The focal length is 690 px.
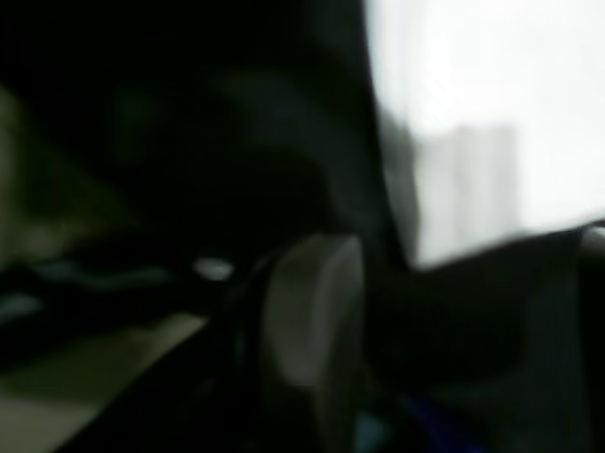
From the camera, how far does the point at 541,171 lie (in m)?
0.173

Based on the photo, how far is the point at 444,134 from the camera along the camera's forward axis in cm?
16.3

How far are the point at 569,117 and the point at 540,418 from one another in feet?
0.320

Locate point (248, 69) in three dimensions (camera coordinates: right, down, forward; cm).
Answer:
(-1.0, -3.2, 15.0)

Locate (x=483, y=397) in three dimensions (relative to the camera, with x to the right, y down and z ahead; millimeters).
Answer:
(53, 51, 196)

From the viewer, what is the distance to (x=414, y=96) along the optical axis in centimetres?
15.8

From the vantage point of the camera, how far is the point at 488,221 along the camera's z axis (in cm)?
17.4

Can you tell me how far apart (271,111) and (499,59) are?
0.179 ft

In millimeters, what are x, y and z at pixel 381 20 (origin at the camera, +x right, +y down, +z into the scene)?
(18, -44, 151)

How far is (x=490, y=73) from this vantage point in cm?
16.1

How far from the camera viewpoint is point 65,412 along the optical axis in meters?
0.165

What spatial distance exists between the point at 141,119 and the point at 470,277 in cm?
8.8

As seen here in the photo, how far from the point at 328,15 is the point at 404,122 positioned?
0.094 feet

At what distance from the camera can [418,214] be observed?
6.60 inches

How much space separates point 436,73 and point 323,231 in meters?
0.045

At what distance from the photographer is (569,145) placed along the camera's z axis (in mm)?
172

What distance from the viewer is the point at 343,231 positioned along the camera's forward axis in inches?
6.56

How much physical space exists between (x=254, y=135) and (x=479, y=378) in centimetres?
9.6
